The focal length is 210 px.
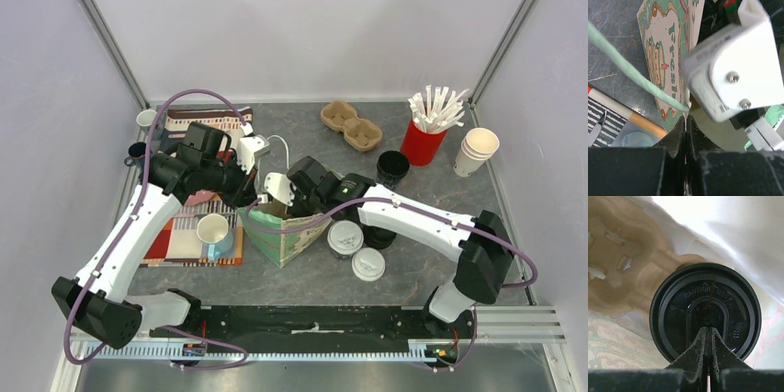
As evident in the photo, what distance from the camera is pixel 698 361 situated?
0.275ft

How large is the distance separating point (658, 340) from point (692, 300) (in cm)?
4.4

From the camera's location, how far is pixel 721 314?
16.7 cm

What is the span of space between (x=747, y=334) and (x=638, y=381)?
0.494 ft

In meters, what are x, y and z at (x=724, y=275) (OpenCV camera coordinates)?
(0.032, -0.015, 0.165)

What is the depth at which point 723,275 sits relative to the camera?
0.542 ft

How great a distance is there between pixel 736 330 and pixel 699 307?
3.7 centimetres

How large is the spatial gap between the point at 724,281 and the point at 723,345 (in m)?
0.074

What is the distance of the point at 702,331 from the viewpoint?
0.131 m

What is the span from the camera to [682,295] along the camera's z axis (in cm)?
17.1

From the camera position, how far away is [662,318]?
0.567 feet

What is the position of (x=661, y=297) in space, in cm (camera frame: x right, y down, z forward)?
(-1.9, 0.3, 17.2)

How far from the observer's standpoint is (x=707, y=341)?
0.364 ft

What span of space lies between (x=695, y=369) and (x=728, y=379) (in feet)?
0.145

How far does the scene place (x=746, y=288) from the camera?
6.57 inches

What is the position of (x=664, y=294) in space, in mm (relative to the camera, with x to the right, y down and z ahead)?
(-17, 1, 171)

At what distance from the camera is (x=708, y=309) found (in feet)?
0.555

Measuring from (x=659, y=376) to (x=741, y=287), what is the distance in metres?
0.143
